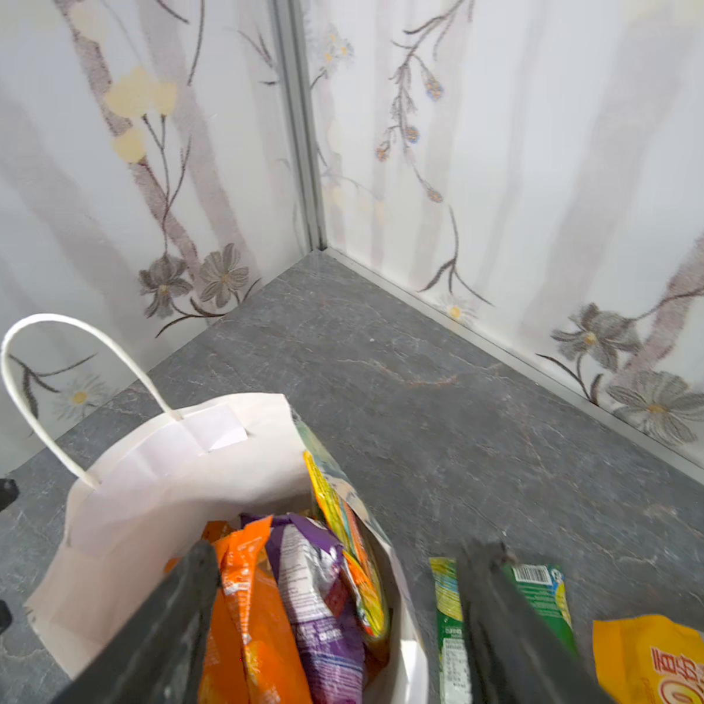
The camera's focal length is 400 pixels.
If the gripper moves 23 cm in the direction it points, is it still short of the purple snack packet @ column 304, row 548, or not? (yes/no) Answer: No.
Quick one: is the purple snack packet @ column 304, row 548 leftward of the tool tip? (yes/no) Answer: Yes.
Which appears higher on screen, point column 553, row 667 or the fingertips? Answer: The fingertips.
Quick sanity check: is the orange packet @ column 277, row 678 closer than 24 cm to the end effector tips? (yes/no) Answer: Yes.
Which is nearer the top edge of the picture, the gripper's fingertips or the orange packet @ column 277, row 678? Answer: The gripper's fingertips.
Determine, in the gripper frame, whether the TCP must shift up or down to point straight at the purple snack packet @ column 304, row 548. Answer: Down.
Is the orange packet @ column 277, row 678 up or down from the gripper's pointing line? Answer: Down.
